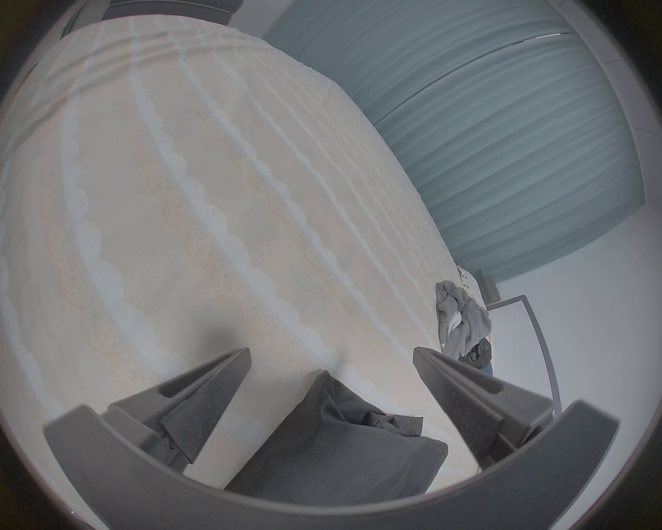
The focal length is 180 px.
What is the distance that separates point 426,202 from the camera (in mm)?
1282

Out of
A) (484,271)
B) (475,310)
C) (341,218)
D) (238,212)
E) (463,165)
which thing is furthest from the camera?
(484,271)

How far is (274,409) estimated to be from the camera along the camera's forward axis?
95 mm

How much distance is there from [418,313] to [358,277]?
174 mm

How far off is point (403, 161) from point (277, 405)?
1.54m

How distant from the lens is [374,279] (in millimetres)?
231

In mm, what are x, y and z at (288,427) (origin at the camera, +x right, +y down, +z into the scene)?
(-26, 103, 88)

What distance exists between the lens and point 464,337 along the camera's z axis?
13.08 inches

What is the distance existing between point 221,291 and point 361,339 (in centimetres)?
13.9

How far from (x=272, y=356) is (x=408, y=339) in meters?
0.21

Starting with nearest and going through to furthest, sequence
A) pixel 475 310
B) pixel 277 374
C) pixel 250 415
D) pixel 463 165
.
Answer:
pixel 250 415, pixel 277 374, pixel 475 310, pixel 463 165

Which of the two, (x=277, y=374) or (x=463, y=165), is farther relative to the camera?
(x=463, y=165)

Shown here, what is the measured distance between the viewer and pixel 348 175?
0.964 feet

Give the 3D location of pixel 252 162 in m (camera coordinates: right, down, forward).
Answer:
(-0.076, -0.101, 0.152)

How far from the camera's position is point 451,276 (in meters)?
0.77

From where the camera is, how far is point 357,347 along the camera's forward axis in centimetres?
16.7

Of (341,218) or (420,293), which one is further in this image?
(420,293)

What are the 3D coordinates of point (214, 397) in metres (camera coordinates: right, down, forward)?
(-0.048, 0.054, 0.055)

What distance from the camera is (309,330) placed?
137 millimetres

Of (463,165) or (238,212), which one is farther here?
(463,165)

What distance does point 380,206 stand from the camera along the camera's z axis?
349 millimetres

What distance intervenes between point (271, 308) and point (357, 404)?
108 millimetres

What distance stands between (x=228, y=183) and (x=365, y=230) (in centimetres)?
19.2
